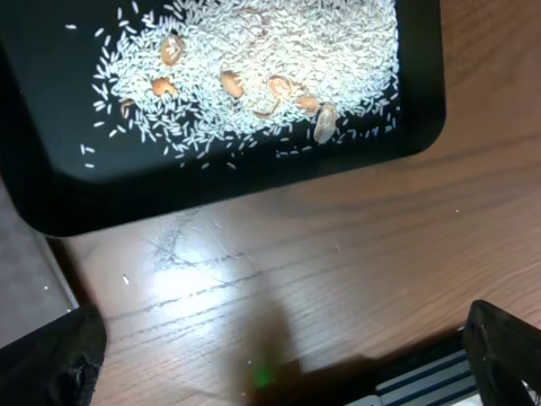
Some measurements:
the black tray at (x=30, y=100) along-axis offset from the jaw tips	16 centimetres
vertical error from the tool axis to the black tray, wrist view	Up by 3 centimetres
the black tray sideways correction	Left by 16 centimetres
